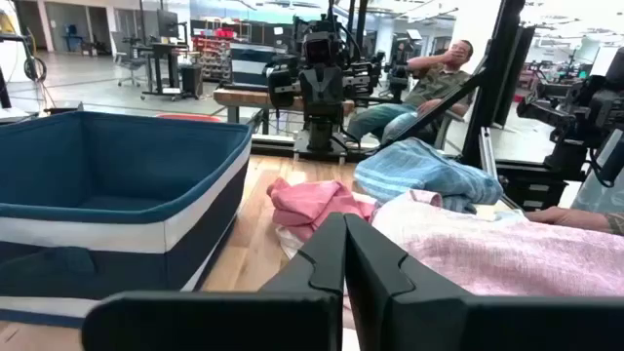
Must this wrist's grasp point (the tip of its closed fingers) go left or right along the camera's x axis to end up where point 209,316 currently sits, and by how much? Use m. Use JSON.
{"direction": "left", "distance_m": 0.022}

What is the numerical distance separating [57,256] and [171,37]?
4539 millimetres

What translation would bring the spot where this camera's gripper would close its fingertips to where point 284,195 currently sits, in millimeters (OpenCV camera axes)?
(-52, 5, 331)

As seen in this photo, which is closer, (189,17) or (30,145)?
(30,145)

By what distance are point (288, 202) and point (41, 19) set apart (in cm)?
592.9

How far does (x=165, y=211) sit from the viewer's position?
0.23 m

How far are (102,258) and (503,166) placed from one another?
84.5 centimetres

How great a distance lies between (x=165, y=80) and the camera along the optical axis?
160.16 inches

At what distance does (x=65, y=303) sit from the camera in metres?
0.27

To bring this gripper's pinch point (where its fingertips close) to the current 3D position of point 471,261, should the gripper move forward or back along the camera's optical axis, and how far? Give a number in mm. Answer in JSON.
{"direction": "forward", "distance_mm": 185}

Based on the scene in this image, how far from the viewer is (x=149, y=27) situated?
13.342ft

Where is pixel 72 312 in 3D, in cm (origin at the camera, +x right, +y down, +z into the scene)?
(-21.0, 11.7, 27.1)

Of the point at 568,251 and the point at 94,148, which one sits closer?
the point at 568,251

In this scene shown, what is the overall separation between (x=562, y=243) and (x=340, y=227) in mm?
312

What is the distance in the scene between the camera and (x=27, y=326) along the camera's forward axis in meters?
0.28

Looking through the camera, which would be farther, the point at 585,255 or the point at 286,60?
the point at 286,60

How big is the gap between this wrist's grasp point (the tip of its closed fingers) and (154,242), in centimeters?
18.4

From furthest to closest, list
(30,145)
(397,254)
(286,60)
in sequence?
(286,60)
(30,145)
(397,254)

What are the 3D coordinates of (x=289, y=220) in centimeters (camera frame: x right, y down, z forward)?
(-3.3, 5.7, 42.0)

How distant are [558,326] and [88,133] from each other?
0.56 m

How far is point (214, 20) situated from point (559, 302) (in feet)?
14.94

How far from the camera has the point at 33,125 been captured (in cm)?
38.8

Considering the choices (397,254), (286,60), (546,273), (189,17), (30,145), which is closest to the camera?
(397,254)

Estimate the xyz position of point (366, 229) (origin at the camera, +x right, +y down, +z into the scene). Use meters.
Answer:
(0.015, 0.015, 0.090)

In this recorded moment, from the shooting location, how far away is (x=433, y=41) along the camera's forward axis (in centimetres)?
332.8

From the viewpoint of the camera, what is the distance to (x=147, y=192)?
1.595ft

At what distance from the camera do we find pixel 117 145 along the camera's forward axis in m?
0.47
